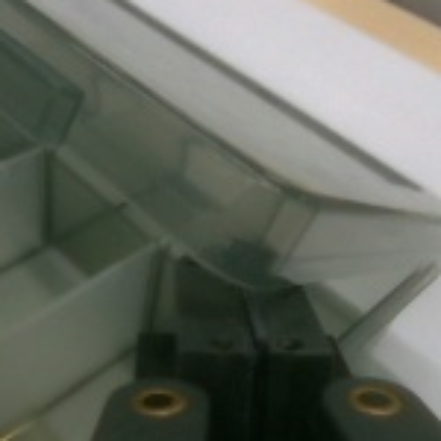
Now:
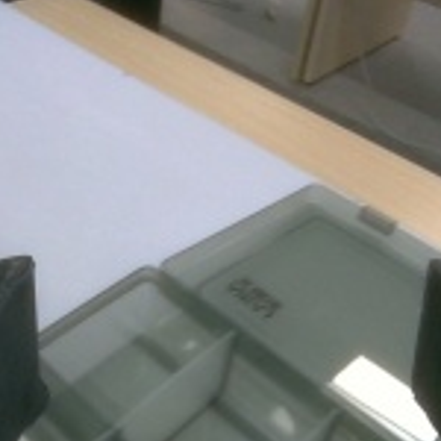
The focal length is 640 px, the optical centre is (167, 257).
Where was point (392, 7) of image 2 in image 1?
out of view
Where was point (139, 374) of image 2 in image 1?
hidden
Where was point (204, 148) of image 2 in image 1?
out of view
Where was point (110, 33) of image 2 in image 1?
out of view
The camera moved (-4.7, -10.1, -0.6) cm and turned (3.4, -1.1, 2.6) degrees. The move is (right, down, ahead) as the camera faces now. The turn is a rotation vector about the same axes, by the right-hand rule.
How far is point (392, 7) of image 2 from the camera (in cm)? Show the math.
Match in image 1: out of view, so can't triangulate
Depth ≈ 192.0 cm
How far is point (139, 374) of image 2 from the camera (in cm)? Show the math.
Match in image 1: hidden, so can't triangulate
Depth ≈ 27.6 cm
